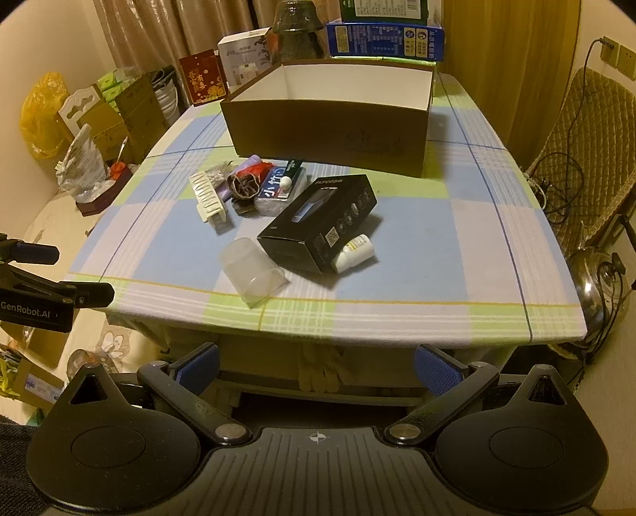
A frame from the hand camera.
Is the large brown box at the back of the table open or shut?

The large brown box is open at the top.

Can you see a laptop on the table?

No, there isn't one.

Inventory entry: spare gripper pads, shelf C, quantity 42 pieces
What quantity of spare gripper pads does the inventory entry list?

42 pieces

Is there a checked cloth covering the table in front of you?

Yes, there is.

What's the depth to the blue carton at pixel x=384, y=40? Give it in cm.

52.0 cm

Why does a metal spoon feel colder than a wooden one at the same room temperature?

Metal conducts heat away from your hand faster than wood does.

